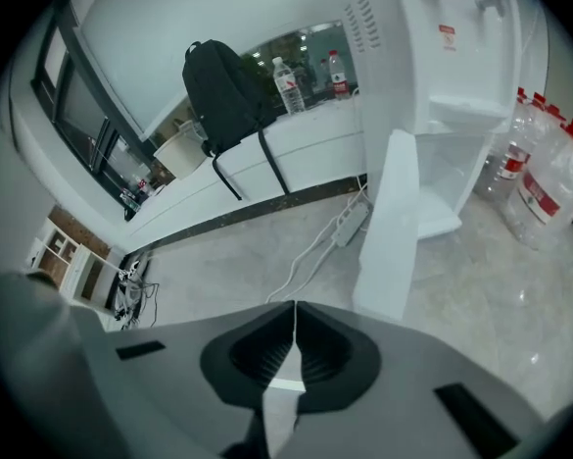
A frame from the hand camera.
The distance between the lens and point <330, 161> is 21.8 in.
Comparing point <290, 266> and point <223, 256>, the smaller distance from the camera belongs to point <290, 266>.
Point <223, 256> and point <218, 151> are 20.9 in apart.
